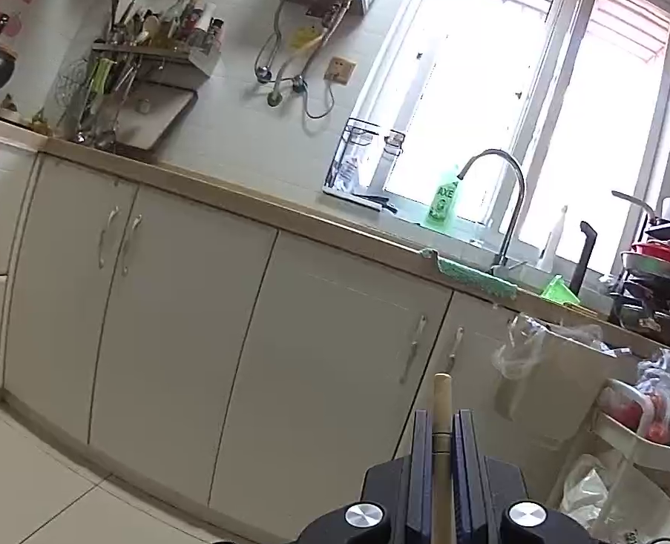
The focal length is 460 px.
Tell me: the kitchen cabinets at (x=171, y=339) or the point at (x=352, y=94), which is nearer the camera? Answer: the kitchen cabinets at (x=171, y=339)
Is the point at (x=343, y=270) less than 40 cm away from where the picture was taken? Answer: no
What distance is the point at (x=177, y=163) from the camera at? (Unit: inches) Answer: 60.7 in
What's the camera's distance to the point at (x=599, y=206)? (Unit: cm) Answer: 144.4 cm
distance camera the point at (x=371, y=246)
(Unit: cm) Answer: 90.4 cm
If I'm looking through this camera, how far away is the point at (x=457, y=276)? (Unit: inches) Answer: 34.1 in
